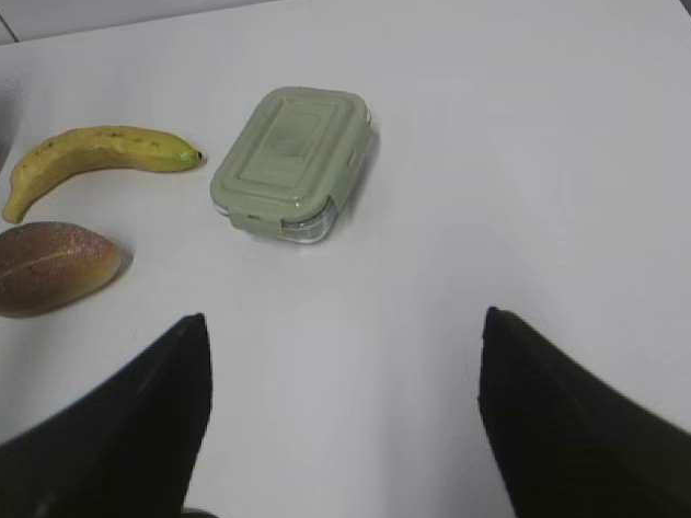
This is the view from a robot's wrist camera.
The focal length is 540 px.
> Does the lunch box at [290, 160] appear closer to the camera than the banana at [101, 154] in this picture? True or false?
true
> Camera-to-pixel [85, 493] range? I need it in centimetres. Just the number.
6.7
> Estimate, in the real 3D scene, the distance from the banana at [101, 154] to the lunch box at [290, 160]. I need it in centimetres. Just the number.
21.1
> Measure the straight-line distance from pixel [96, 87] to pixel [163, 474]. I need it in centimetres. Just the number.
61.9
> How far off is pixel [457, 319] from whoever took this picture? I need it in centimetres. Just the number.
38.7
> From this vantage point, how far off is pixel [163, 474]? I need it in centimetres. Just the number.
9.5
